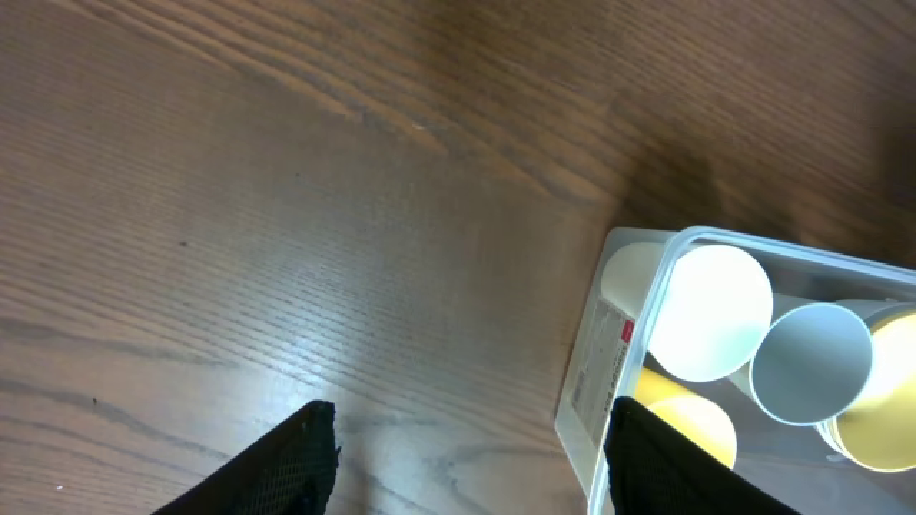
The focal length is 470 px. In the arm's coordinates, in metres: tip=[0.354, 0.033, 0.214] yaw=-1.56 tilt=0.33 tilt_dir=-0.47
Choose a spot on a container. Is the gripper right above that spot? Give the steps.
Container: at (790, 464)
Spot straight below the gripper: (407, 254)
Error right in the picture ≈ 0.324 m
Error up in the picture ≈ -0.187 m
Picture right, in the arm's axes = (cos(yaw), sin(yaw)) = (cos(-1.56), sin(-1.56)) = (0.011, -1.000)
Picture up, in the arm's axes = (-sin(yaw), cos(yaw)) = (1.000, 0.011)
Move = error right · picture right + error up · picture up = 0.324 · (0.011, -1.000) + (-0.187) · (1.000, 0.011) = (-0.183, -0.326) m
New position = tip + move = (0.354, 0.033) + (-0.183, -0.326) = (0.171, -0.293) m
Length of the move = √((-0.183)² + (-0.326)²) = 0.374 m
Lined up (within 0.02 m)? 0.374 ≥ 0.02, so no
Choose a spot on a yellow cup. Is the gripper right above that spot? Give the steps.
Yellow cup: at (692, 414)
Spot straight below the gripper: (407, 254)
Error right in the picture ≈ 0.161 m
Error up in the picture ≈ -0.084 m
Picture right, in the arm's axes = (cos(yaw), sin(yaw)) = (cos(-1.56), sin(-1.56)) = (0.011, -1.000)
Picture up, in the arm's axes = (-sin(yaw), cos(yaw)) = (1.000, 0.011)
Move = error right · picture right + error up · picture up = 0.161 · (0.011, -1.000) + (-0.084) · (1.000, 0.011) = (-0.082, -0.162) m
New position = tip + move = (0.354, 0.033) + (-0.082, -0.162) = (0.272, -0.129) m
Length of the move = √((-0.082)² + (-0.162)²) = 0.182 m
Lined up (within 0.02 m)? 0.182 ≥ 0.02, so no
